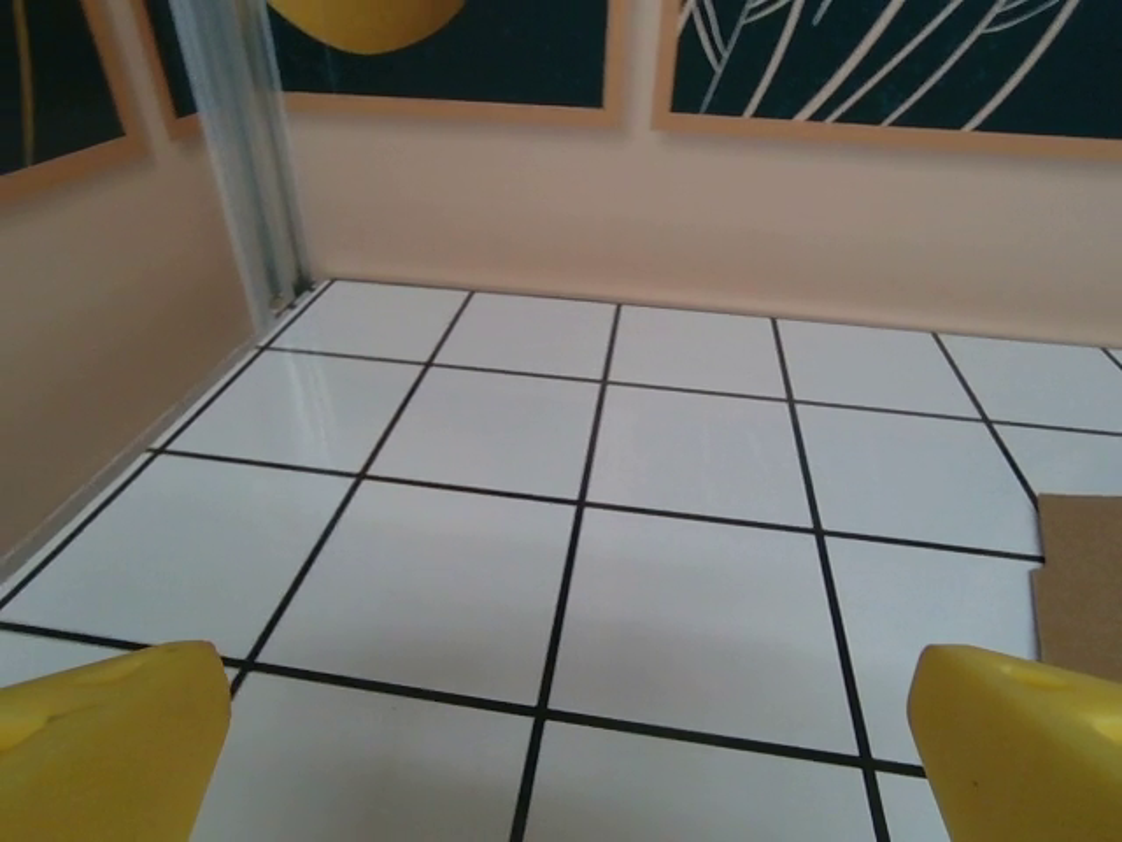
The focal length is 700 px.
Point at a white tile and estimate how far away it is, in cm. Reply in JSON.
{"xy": [698, 630], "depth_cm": 24.5}
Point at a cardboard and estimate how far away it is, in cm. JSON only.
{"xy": [1077, 586], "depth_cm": 26.5}
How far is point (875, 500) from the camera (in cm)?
30.4
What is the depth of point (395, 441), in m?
0.334
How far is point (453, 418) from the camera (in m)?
0.350
